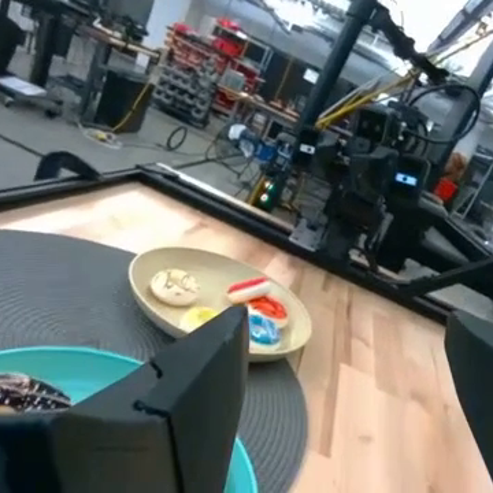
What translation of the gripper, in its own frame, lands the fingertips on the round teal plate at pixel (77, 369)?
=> Using the gripper's own axes, the move from the fingertips to the round teal plate at pixel (77, 369) is 6.2 inches to the left, 4.2 inches down and 5.4 inches forward.
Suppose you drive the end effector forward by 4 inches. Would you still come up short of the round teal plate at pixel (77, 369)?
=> yes
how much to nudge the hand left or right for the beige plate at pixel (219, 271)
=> 4.8 inches to the left.
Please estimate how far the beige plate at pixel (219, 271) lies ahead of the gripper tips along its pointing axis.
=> Approx. 15.3 inches.
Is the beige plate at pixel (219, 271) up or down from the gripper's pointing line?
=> In the tool frame, the vertical direction toward the beige plate at pixel (219, 271) is down.
